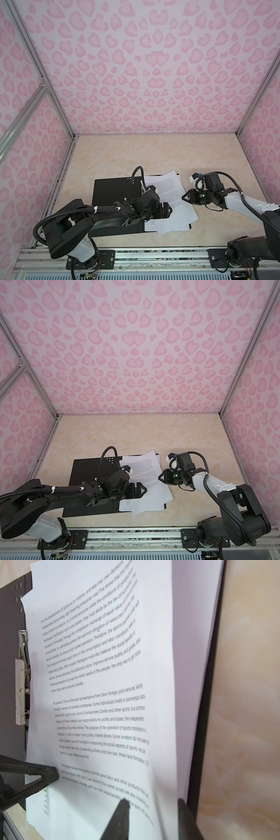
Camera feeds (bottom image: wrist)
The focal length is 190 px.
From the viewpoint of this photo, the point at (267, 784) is 89 mm away.
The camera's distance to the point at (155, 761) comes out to 123 mm.
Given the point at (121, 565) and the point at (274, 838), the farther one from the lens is the point at (121, 565).
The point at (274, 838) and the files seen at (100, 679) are 141 mm apart.
